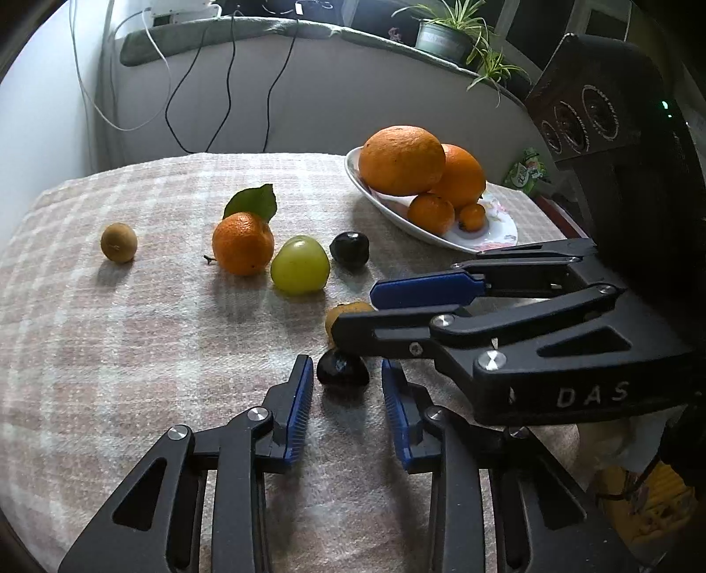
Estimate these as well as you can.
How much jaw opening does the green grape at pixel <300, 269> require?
It's about 3.3 cm across.
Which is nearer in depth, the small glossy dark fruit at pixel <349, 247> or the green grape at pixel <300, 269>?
Should be the green grape.
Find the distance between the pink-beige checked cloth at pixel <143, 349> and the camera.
Somewhere near 10.8 cm.
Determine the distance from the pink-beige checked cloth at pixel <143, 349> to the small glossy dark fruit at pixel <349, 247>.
It comes to 13.5 cm.
